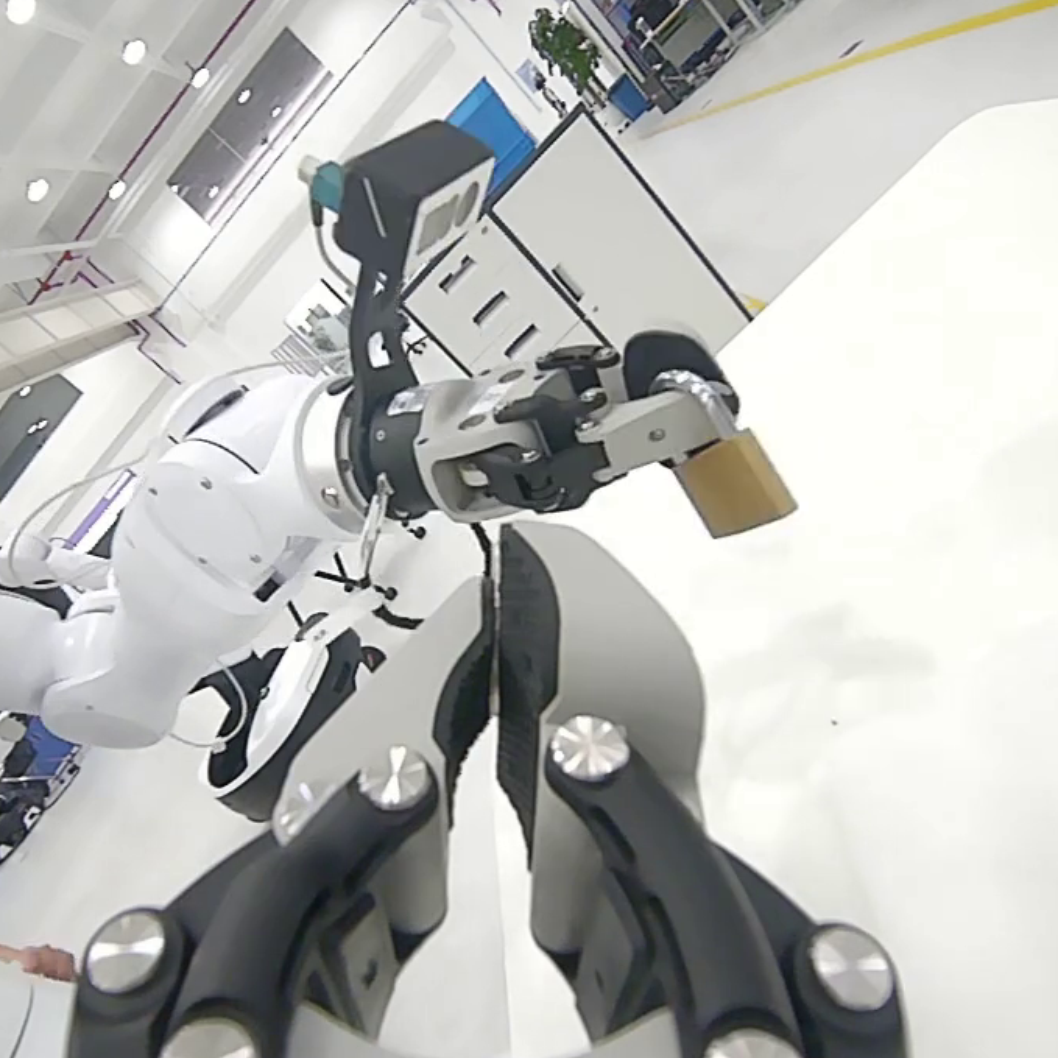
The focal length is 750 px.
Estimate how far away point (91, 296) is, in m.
5.788
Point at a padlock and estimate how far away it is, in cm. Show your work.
Position in the image: (739, 482)
Edge pixels: (711, 446), (758, 527)
Apparent size = sqrt((758 - 711)**2 + (527 - 446)**2) = 94 px
Actual size ~ 3.3 cm
Depth = focal length * actual size / apparent size = 750 * 3.3 / 94 = 26.3 cm
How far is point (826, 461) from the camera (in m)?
0.439
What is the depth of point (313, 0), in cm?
538.0
